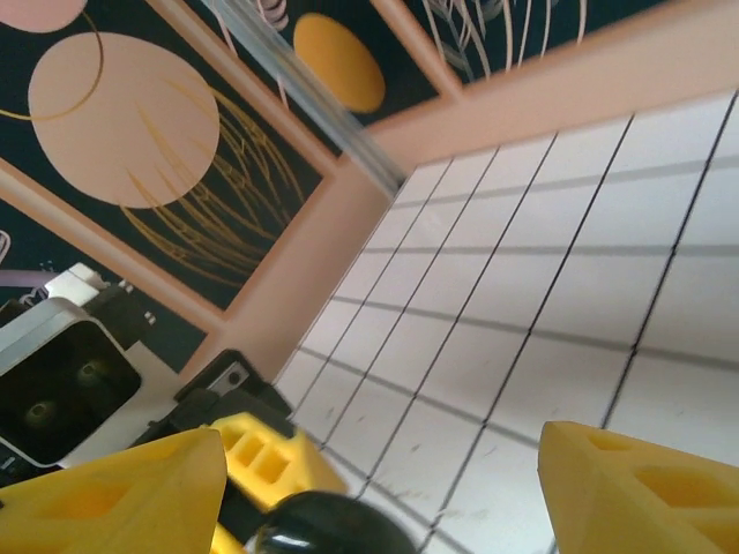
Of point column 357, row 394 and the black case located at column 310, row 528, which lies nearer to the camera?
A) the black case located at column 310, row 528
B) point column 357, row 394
A
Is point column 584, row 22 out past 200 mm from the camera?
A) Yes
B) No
A
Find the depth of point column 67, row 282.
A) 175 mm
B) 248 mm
A
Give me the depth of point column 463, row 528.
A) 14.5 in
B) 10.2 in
A
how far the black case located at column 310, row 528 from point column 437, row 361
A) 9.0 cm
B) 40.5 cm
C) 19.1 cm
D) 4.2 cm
B
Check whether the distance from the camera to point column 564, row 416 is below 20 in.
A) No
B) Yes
B
